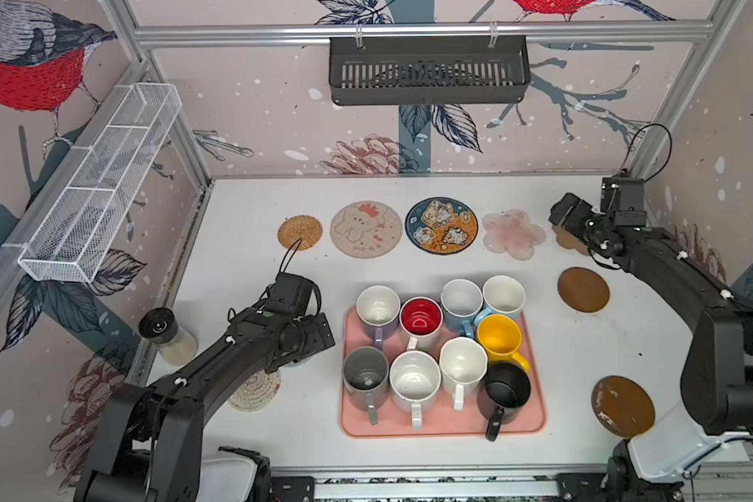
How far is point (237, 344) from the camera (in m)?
0.572
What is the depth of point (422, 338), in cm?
86.1
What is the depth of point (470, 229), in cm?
111.9
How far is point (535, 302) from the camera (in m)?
0.991
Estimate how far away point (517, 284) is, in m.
0.897
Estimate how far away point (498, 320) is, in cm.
85.5
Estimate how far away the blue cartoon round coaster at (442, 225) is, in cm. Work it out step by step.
Physical size ≈ 18.2 cm
Opposite edges: (406, 225), (479, 225)
Apparent size = 479 − 406 = 73 px
Focal length ≈ 450 px
Depth = focal length × physical size / apparent size = 450 × 18.2 / 73 = 112.2 cm
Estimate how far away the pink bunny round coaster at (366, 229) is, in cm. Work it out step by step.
Physical size ≈ 17.7 cm
Opposite edges: (330, 229), (402, 229)
Apparent size = 402 − 330 = 72 px
Depth = focal length × physical size / apparent size = 450 × 17.7 / 72 = 110.6 cm
